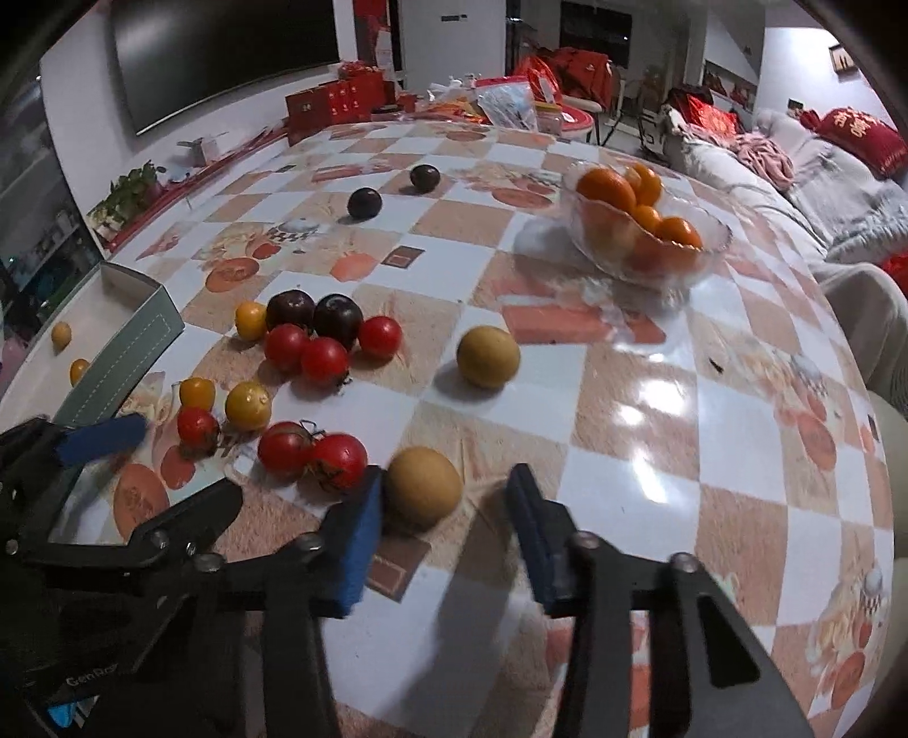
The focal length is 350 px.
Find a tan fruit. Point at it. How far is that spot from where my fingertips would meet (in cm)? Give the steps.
Where the fingertips would meet: at (448, 484), depth ≈ 12.9 cm
Tan fruit: at (423, 486), depth ≈ 10.7 cm
Forward = object depth - fingertip depth = 10.7 - 12.9 = -2.2 cm
Right of the fingertips ≈ -0.8 cm
Down from the fingertips ≈ -0.5 cm
Total distance = sqrt(forward^2 + right^2 + down^2) = sqrt((-2.2)^2 + (-0.8)^2 + (-0.5)^2) = 2.4 cm
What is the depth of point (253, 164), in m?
1.568
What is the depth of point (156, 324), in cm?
15.9
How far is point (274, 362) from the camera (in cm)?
15.2
